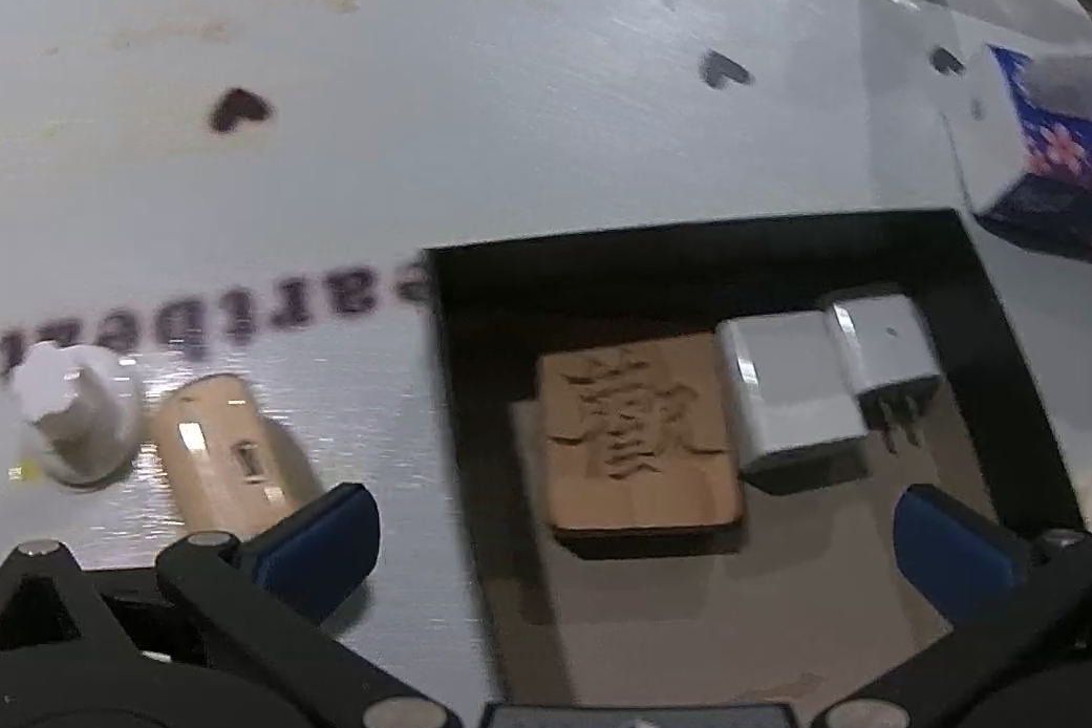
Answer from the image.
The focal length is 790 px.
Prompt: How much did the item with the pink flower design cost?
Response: The photo doesn't show its price, so I can't tell.

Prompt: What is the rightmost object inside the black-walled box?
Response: It is a white plug adapter with metal prongs.

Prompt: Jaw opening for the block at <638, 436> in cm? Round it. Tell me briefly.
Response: It's about 7 cm across.

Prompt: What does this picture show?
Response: A gripper with blue-padded fingers is over a table with printed hearts and lettering, where a dark-sided open box holds a carved wooden block and two white blocky items, with a white knob-like piece, a shiny tan object and a flower-patterned package nearby.

